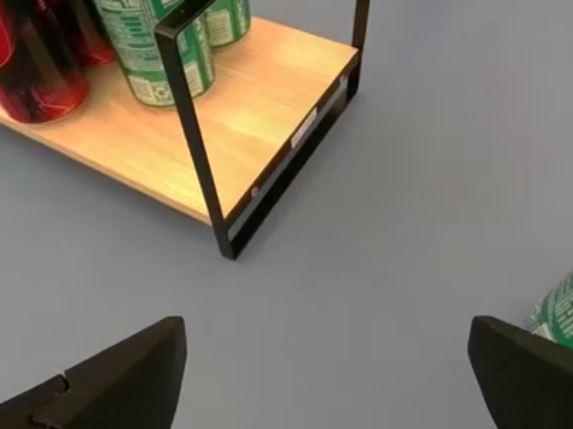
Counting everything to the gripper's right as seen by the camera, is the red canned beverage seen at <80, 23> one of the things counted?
No.

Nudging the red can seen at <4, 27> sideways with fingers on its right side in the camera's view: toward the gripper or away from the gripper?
Away from the gripper.

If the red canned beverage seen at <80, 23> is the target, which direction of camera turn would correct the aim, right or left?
Left.

